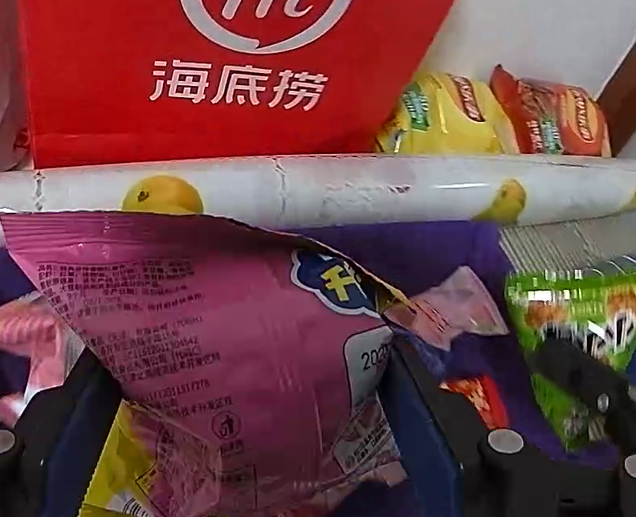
**Which is the closer of the two, the spot at pixel x=51, y=372 or the spot at pixel x=518, y=429?**
spot at pixel x=51, y=372

**How far away does the spot at pixel x=143, y=367 sit from the point where this was shot? Measure in centimeters.**
9.3

**What depth would a depth sensor at the camera report for the spot at pixel x=633, y=163? Measure in centimeters.**
46.0

**Please tell me the depth of the spot at pixel x=443, y=498 as seen from the camera. Measure in centimeters.**
7.6

**which one closer to camera, the spot at pixel x=434, y=460 or the spot at pixel x=94, y=95?**
spot at pixel x=434, y=460

